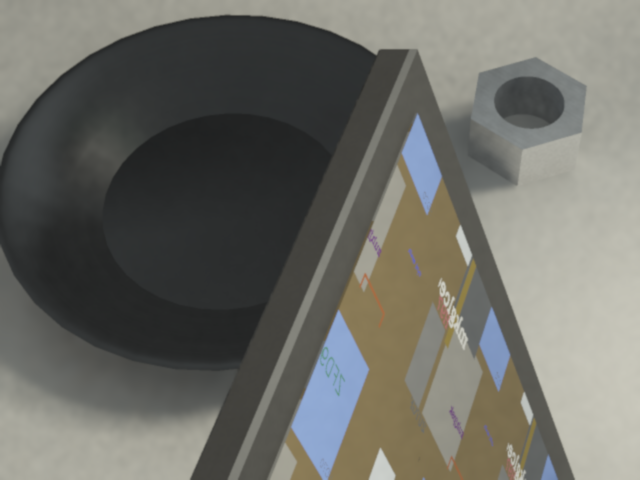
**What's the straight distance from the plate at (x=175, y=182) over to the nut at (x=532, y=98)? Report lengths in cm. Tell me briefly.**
roughly 13.3 cm

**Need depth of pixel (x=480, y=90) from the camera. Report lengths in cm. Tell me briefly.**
Close to 50.1 cm.

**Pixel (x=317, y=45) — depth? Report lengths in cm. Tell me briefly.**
51.9 cm from the camera.

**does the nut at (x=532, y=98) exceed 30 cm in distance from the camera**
yes

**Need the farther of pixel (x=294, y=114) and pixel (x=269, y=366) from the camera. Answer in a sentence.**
Pixel (x=294, y=114) is further away.

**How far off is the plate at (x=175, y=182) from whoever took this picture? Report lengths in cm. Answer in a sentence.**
The plate at (x=175, y=182) sits about 50.1 cm away.

